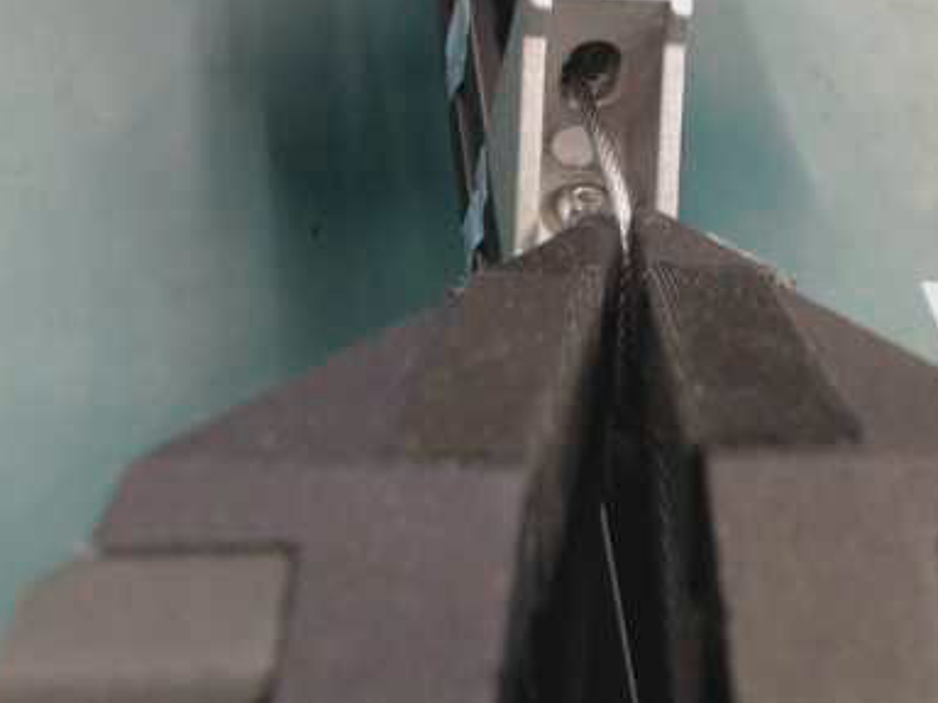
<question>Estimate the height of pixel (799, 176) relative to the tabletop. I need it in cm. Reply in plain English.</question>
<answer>It's 0.0 cm up.</answer>
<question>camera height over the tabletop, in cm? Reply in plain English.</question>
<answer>It's 17.2 cm up.</answer>
